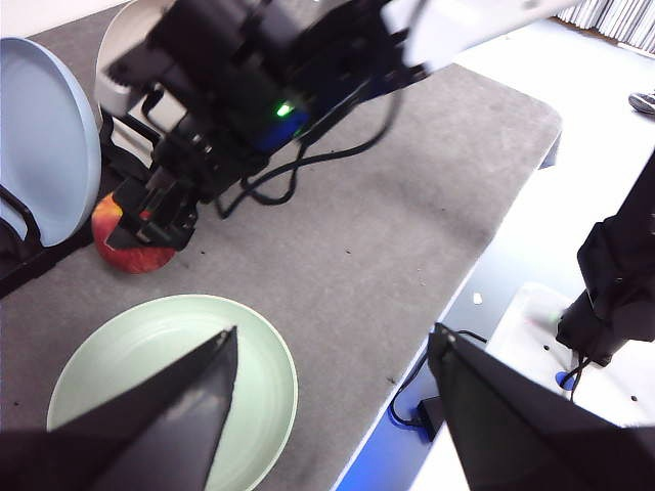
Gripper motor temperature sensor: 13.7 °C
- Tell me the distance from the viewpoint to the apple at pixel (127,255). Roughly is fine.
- Roughly 44 centimeters.
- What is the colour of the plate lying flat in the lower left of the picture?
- The plate is pale green.
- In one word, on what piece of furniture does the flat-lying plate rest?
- Table
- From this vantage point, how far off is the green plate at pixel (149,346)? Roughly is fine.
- Roughly 44 centimeters.
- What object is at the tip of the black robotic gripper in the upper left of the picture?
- It is a round red and yellow fruit that resembles an apple.
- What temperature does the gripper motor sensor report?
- 13.7 °C
